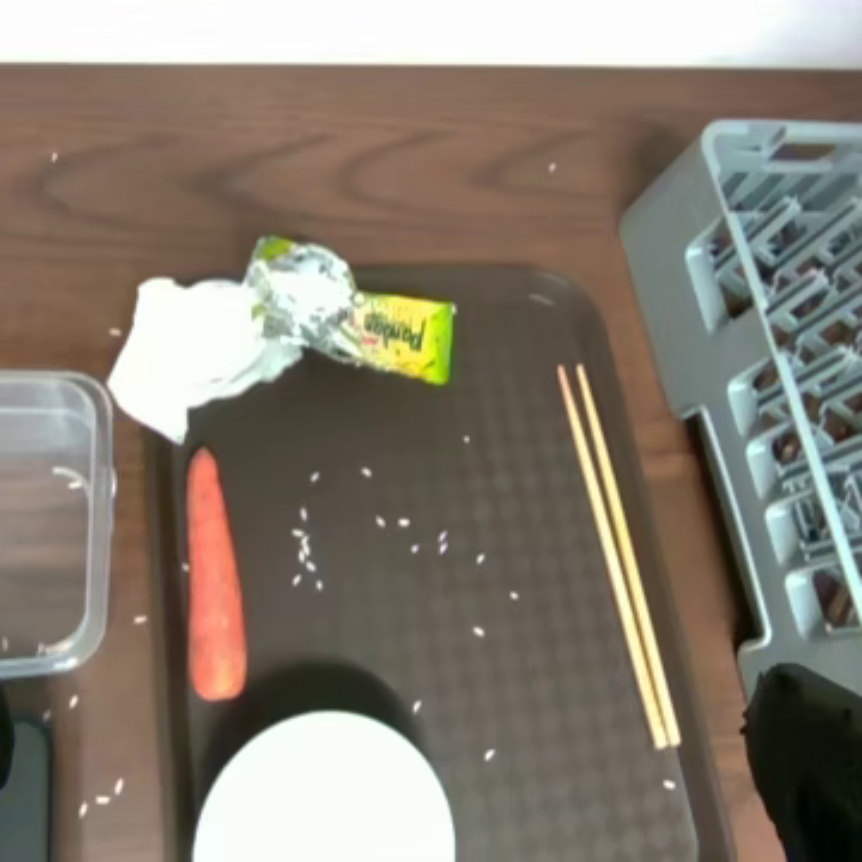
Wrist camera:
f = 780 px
So how far away from us is the carrot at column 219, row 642 in this picture?
1. 0.392 meters
2. 0.555 meters
3. 0.277 meters
1
Based on this wrist cam shot, is the carrot left of where the TCP is now?
1. Yes
2. No
1
